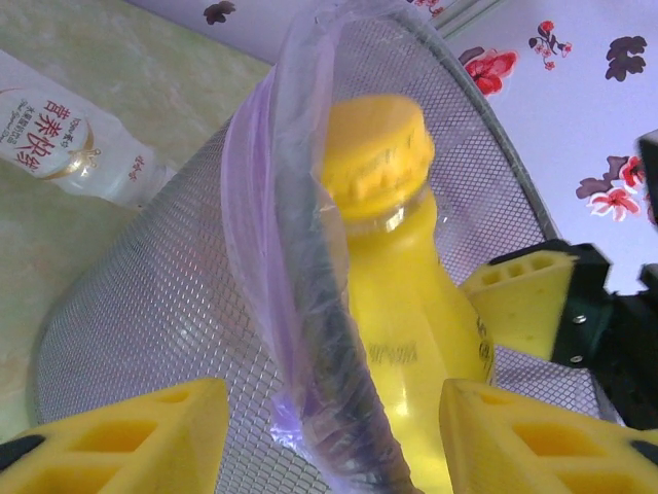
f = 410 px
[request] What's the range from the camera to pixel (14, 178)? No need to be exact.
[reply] 29 cm.
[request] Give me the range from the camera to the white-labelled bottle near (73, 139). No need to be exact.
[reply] 27 cm.
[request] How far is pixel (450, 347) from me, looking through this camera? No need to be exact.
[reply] 13 cm.
